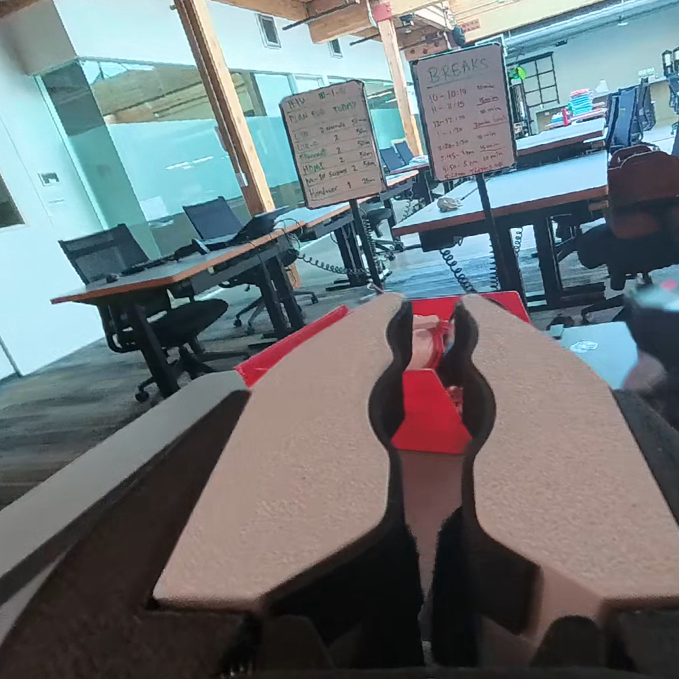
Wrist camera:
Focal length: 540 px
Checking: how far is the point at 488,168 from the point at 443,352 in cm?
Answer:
112.2
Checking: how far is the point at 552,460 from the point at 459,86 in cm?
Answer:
157.5
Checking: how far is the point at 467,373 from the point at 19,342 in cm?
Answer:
574.4
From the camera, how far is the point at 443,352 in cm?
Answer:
56.3
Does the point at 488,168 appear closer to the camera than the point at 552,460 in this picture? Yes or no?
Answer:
No
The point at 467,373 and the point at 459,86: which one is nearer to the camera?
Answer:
point at 467,373
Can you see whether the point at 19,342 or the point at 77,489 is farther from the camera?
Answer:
point at 19,342
